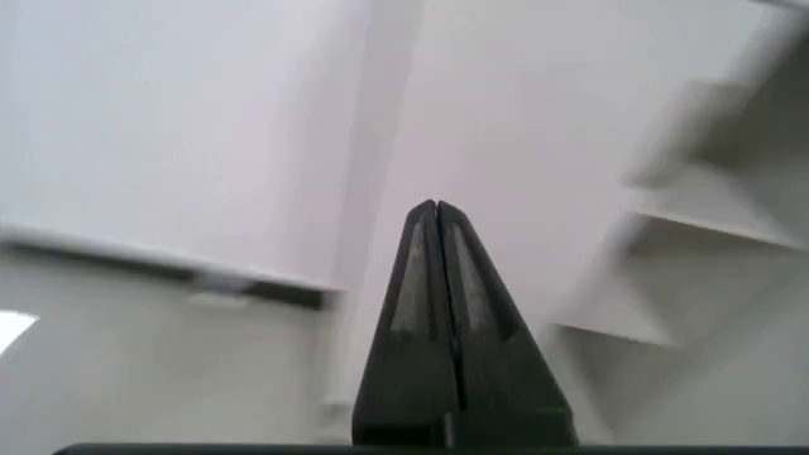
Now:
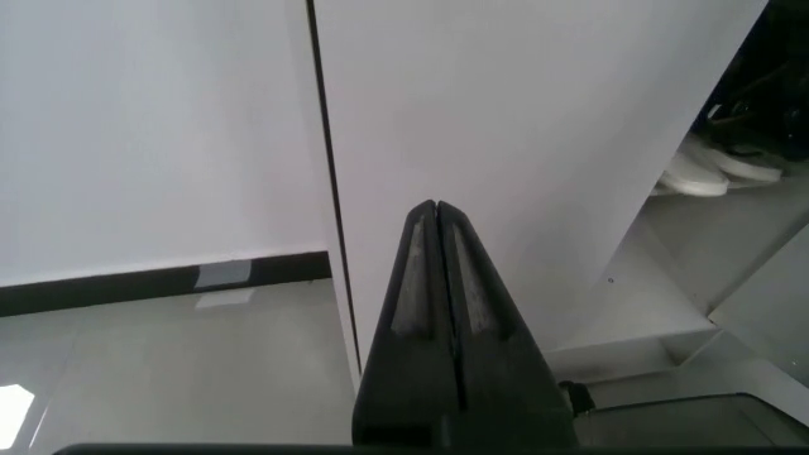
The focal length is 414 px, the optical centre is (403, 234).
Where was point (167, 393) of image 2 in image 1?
out of view
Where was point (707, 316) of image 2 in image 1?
out of view
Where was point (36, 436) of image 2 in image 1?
out of view
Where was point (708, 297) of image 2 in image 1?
out of view
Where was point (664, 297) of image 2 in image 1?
out of view
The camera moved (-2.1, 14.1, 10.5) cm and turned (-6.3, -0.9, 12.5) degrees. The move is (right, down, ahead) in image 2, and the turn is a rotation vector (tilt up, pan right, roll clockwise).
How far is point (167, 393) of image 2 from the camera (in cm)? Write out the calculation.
In image 1: out of view, so can't triangulate
Depth ≈ 42.7 cm
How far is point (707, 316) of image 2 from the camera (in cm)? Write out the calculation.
In image 1: out of view, so can't triangulate
Depth ≈ 40.5 cm
